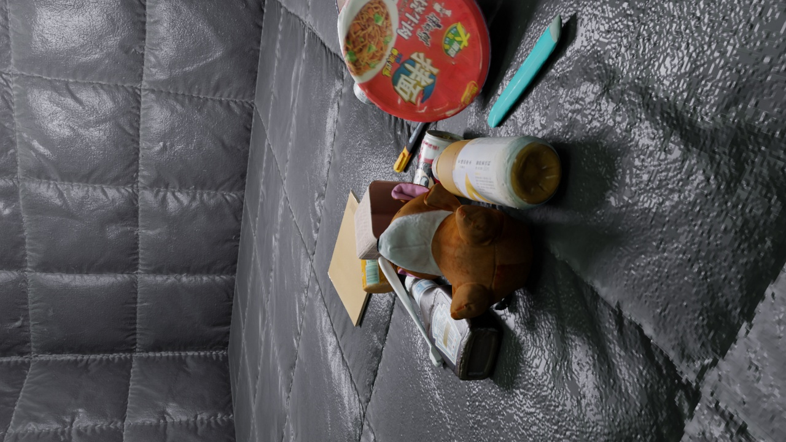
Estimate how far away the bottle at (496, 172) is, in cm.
59.0
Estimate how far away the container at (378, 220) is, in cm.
81.9
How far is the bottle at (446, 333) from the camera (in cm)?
68.9
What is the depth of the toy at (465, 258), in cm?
60.2
